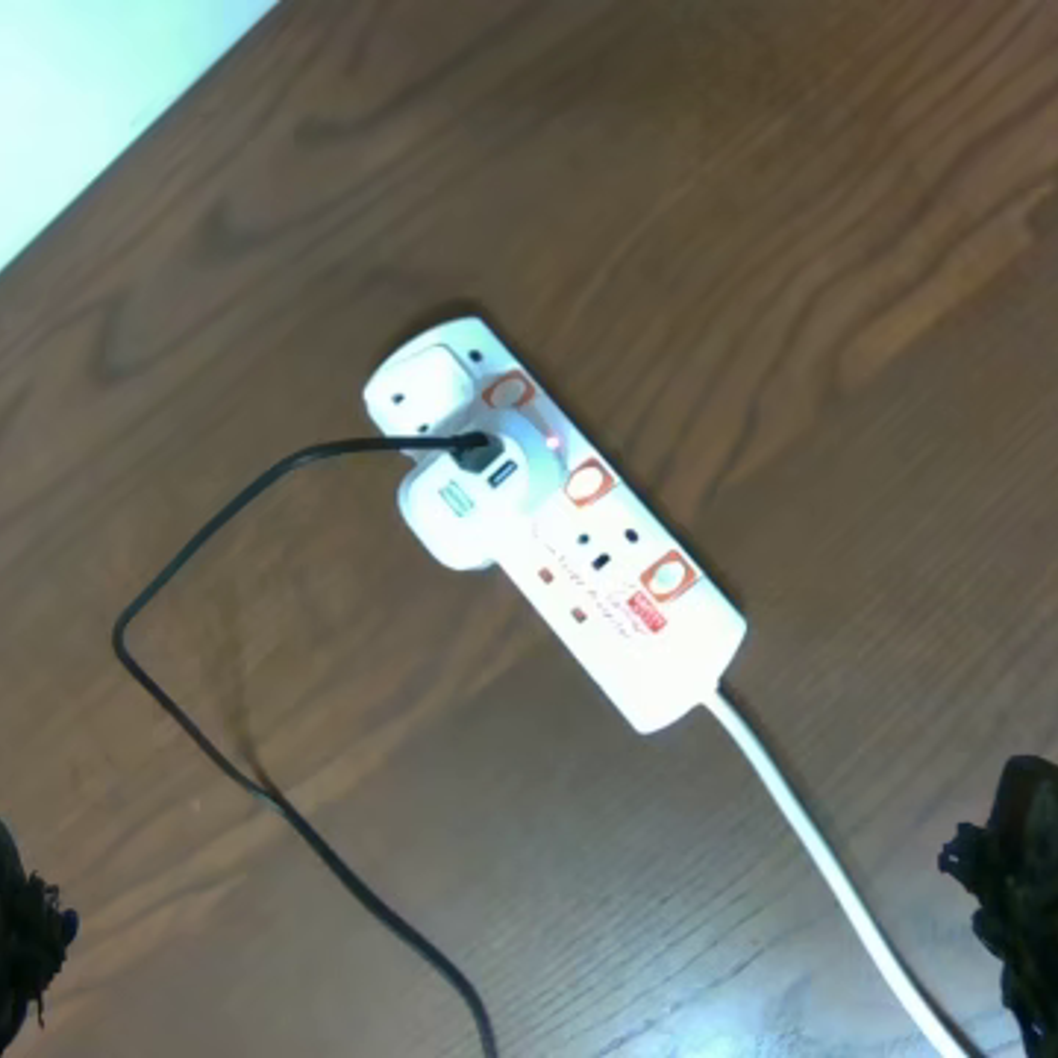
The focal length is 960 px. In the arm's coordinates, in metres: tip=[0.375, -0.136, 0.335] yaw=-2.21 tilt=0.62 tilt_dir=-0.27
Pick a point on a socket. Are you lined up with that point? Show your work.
Socket: at (568, 545)
Going straight down, the gripper lands at: (665, 712)
Offset right in the picture ≈ -0.041 m
Offset up in the picture ≈ 0.073 m
Picture right, in the arm's axes = (cos(yaw), sin(yaw)) = (cos(-2.21), sin(-2.21)) = (-0.597, -0.803)
Picture up, in the arm's axes = (-sin(yaw), cos(yaw)) = (0.803, -0.597)
Move = offset right × picture right + offset up × picture up = -0.041 × (-0.597, -0.803) + 0.073 × (0.803, -0.597) = (0.083, -0.011) m
Goal = tip + move = (0.375, -0.136) + (0.083, -0.011) = (0.458, -0.147) m
Length of the move = √(0.083² + (-0.011)²) = 0.084 m
Lined up (within 0.02 m)? 0.084 ≥ 0.02, so no
